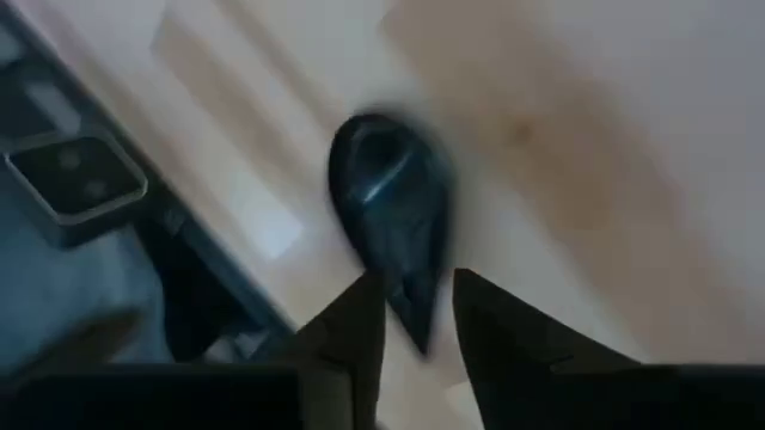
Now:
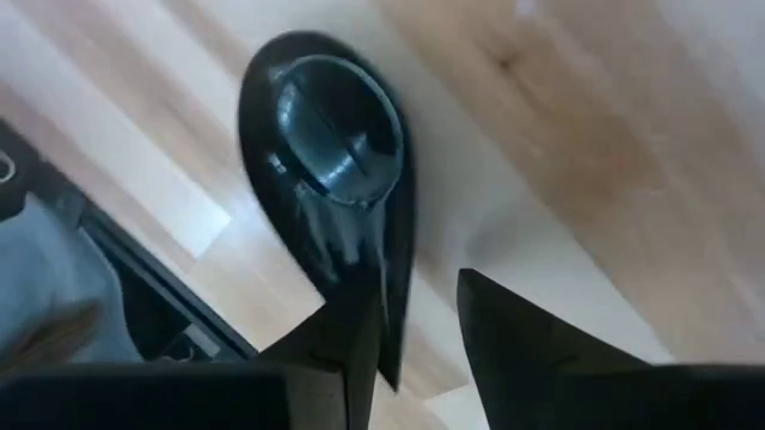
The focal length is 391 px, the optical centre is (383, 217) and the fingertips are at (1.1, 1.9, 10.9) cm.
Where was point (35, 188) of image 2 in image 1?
[152, 204]
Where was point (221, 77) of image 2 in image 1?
[313, 125]
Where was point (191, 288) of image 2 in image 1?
[259, 285]
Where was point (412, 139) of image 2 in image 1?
[450, 179]
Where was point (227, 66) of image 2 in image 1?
[318, 119]
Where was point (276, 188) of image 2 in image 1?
[355, 217]
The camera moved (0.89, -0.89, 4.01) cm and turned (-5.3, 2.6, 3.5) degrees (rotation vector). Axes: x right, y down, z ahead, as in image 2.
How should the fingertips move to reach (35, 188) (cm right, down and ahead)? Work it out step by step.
Match in image 1: (152, 204)
Lens distortion: small
Without the rotation = (152, 204) rotated by (5.3, -2.6, -3.5) degrees = (124, 182)
Disparity in x = 124 - 35 = 89 px
Pixels from centre = 124 - 383 = -259 px
Depth = (focal length · move right - pixels from centre · move ahead) / disparity = (391 · 0.89 - (-259) · 4.01) / 89 = (347.99 - (-1038.59)) / 89 = 1386.58 / 89 = 15.6 cm
Right of the camera ≈ -14.1 cm
Down from the camera ≈ -1.2 cm
From the fingertips = (right, down, depth) - fingertips = (-14.1, -1.2, 15.6) - (1.1, 1.9, 10.9) = (-15.2, -3.1, 4.7) cm
Between the fingers? no
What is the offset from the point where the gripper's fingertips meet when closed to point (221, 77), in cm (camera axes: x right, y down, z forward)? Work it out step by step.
Match in image 1: (313, 125)
Lens distortion: small
Without the rotation = (313, 125) rotated by (5.3, -2.6, -3.5) degrees = (286, 90)
Disparity in x = 286 - 221 = 65 px
Pixels from centre = 286 - 383 = -97 px
Depth = (focal length · move right - pixels from centre · move ahead) / disparity = (391 · 0.89 - (-97) · 4.01) / 65 = (347.99 - (-388.97)) / 65 = 736.96 / 65 = 11.3 cm
Right of the camera = (x - centre x) · depth / focal length = (221 - 383) · 11.3 / 391 = -4.7 cm
Down from the camera = (y - centre y) · depth / focal length = (77 - 217) · 11.3 / 391 = -4.0 cm
From the fingertips = (right, down, depth) - fingertips = (-4.7, -4.0, 11.3) - (1.1, 1.9, 10.9) = (-5.8, -5.9, 0.4) cm
Between the fingers? no
